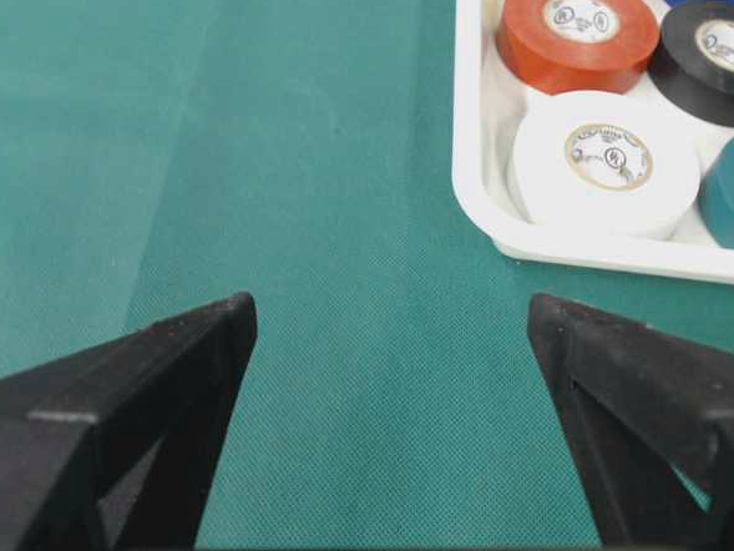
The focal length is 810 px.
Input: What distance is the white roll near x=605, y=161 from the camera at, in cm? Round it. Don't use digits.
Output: thirty-four centimetres
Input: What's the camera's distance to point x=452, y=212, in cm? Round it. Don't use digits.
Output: thirty-four centimetres
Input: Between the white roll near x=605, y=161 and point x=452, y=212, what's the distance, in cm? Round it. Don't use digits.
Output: seven centimetres
